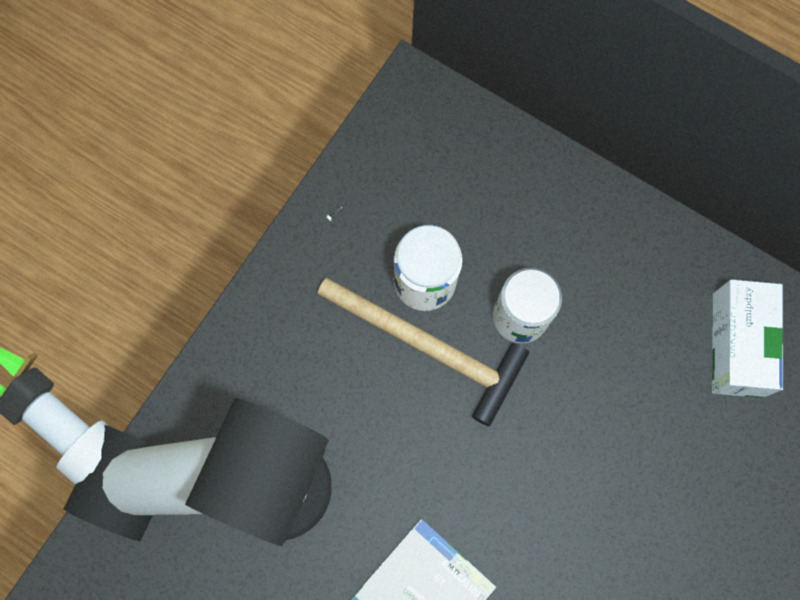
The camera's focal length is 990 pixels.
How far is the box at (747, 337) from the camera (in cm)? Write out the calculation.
Actual size ≈ 14.6 cm
Endpoints: (747, 281), (747, 396)
Apparent size = 396 - 281 = 115 px
Depth = focal length * actual size / apparent size = 990 * 14.6 / 115 = 125.7 cm
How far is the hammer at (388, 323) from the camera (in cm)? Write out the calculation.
Actual size ≈ 27.9 cm
Endpoints: (320, 287), (509, 389)
Apparent size = sqrt((509 - 320)^2 + (389 - 287)^2) = 215 px
Depth = focal length * actual size / apparent size = 990 * 27.9 / 215 = 128.5 cm
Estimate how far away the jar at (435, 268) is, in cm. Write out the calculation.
Actual size ≈ 8.1 cm
Endpoints: (394, 268), (460, 268)
Apparent size = 460 - 394 = 66 px
Depth = focal length * actual size / apparent size = 990 * 8.1 / 66 = 121.5 cm
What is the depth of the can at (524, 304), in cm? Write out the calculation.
Actual size ≈ 6.9 cm
Endpoints: (501, 293), (552, 318)
Apparent size = sqrt((552 - 501)^2 + (318 - 293)^2) = 57 px
Depth = focal length * actual size / apparent size = 990 * 6.9 / 57 = 119.8 cm
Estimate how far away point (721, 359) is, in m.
1.269
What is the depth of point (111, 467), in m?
1.149
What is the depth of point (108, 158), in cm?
219.6
